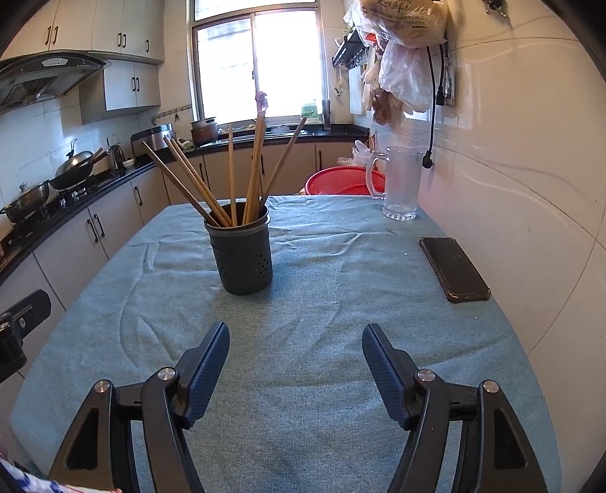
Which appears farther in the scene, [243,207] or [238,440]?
[243,207]

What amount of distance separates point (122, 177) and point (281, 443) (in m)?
1.451

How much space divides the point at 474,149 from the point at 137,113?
8.015 ft

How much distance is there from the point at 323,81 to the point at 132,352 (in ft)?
6.776

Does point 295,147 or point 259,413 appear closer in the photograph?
point 259,413

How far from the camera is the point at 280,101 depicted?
69.81 inches

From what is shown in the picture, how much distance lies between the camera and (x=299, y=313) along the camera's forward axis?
10.99 inches

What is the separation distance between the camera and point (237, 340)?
244 millimetres

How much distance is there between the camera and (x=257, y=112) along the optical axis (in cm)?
179.2

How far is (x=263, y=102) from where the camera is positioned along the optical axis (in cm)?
154.9

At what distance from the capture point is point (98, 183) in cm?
104.2

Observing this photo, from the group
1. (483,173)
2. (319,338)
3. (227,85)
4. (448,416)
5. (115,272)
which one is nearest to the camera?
(448,416)

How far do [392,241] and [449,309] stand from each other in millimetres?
176

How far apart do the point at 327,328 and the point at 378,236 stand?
0.755 feet

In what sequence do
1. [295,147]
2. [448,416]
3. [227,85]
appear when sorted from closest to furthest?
[448,416]
[295,147]
[227,85]

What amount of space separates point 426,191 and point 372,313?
600 mm

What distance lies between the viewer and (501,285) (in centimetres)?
36.3

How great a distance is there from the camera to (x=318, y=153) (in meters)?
1.425

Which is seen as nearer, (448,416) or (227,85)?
(448,416)

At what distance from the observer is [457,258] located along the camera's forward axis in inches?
13.54

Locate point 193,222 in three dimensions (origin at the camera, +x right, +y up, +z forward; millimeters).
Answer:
(-257, 61, 523)

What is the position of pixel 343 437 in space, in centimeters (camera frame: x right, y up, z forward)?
(3.5, -15.5, 14.9)

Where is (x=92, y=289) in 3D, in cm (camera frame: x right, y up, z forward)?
(-38.7, -7.1, 31.0)
